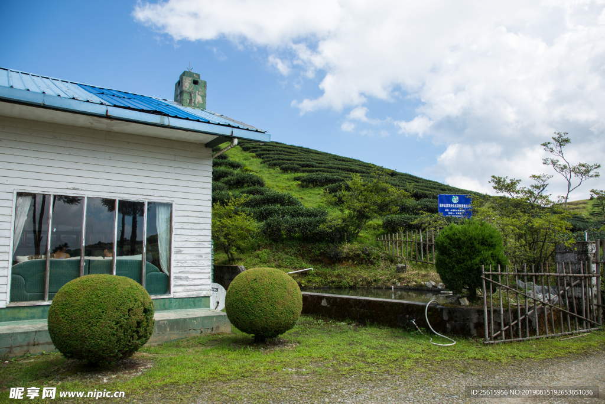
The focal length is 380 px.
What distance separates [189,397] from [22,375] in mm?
2247

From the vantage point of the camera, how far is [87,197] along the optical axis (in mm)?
6828

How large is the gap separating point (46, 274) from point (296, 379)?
4838mm

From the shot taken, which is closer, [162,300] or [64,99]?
[64,99]

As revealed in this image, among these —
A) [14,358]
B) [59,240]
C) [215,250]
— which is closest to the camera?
[14,358]

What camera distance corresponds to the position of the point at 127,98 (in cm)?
802

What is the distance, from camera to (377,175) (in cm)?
1548

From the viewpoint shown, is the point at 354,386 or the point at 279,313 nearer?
the point at 354,386

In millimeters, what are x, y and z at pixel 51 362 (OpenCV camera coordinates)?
(-3386, 2165, 5059)

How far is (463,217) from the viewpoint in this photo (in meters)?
13.7

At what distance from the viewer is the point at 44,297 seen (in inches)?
252

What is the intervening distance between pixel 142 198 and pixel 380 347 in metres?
5.16

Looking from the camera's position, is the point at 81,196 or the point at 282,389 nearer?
the point at 282,389

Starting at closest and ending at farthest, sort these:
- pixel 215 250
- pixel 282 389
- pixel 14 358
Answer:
pixel 282 389, pixel 14 358, pixel 215 250

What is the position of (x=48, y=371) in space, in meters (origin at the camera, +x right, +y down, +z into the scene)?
(-3.19, 2.12, 4.70)

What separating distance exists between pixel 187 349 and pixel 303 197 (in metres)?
17.7

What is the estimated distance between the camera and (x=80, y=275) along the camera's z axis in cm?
672

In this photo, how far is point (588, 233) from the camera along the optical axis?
12.4 metres

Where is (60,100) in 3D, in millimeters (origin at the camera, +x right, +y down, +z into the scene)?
(-3843, -1605, 5965)

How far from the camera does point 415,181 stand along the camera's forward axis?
34812mm

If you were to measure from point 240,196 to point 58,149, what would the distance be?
481 inches

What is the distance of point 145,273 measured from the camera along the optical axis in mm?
7309

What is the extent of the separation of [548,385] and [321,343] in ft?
10.5
